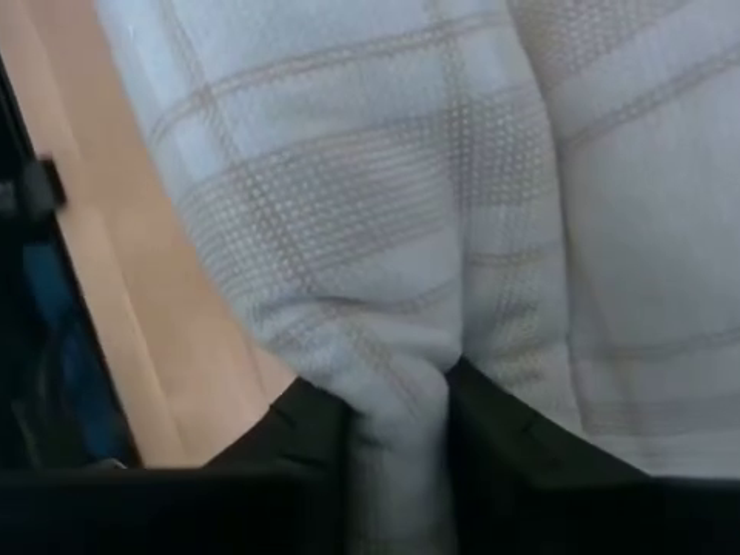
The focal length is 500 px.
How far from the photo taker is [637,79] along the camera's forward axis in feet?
0.293

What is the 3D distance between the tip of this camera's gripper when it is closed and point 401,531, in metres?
0.035

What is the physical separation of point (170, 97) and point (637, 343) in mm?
97

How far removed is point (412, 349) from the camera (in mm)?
82

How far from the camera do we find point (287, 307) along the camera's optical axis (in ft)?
0.253

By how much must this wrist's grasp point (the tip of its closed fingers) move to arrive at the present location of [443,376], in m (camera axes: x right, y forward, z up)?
(0.008, -0.021, 0.002)

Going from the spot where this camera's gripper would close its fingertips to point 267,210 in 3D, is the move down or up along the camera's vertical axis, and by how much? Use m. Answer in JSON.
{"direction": "up", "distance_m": 0.029}

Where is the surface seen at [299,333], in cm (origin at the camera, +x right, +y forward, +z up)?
(-1.1, 7.6, -0.9)

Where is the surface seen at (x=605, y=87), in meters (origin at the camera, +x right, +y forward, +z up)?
(0.042, 0.092, 0.034)

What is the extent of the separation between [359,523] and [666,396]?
0.066 metres

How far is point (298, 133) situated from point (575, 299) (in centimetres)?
6.6

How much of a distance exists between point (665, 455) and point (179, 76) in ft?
0.380

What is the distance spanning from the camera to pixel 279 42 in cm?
7.4

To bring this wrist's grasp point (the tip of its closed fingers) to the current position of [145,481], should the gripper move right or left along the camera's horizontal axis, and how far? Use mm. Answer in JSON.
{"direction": "left", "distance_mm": 21}

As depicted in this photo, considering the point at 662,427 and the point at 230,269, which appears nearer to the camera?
the point at 230,269

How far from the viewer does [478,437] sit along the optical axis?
0.239ft

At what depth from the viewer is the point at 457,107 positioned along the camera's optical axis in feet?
0.279

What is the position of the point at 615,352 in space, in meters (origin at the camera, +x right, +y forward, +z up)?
(0.050, 0.104, -0.015)

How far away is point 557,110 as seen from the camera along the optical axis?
97mm

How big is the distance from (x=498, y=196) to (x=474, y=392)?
0.116 feet

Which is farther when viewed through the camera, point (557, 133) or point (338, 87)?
point (557, 133)

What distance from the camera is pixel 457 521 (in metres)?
0.083

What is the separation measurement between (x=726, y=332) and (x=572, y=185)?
0.038m

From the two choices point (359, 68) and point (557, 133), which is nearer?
point (359, 68)

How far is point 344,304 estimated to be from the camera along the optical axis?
8.0 cm
